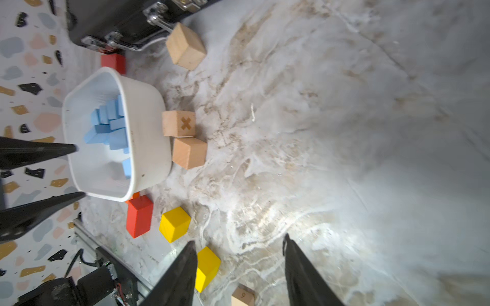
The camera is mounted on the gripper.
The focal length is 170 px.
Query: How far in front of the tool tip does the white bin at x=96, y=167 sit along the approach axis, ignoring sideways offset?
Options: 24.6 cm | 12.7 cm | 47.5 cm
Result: 24.6 cm
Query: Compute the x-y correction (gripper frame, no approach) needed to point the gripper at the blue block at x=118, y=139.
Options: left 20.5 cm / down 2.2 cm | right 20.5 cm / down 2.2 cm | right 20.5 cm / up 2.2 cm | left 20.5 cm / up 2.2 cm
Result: left 20.5 cm / down 2.2 cm
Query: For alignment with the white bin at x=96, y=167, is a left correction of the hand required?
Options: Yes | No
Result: Yes
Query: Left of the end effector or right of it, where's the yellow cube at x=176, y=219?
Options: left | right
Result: left
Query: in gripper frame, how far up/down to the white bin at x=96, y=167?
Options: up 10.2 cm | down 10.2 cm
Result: down 10.2 cm
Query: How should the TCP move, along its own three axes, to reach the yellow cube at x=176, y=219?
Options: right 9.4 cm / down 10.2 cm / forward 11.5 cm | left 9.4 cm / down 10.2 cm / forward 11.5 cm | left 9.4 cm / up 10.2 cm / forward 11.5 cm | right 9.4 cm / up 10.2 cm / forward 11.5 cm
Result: left 9.4 cm / down 10.2 cm / forward 11.5 cm
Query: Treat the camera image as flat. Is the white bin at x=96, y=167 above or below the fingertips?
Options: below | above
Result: above
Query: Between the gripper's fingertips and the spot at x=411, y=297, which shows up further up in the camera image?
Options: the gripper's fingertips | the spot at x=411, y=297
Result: the gripper's fingertips
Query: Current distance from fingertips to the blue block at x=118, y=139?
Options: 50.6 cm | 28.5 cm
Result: 28.5 cm
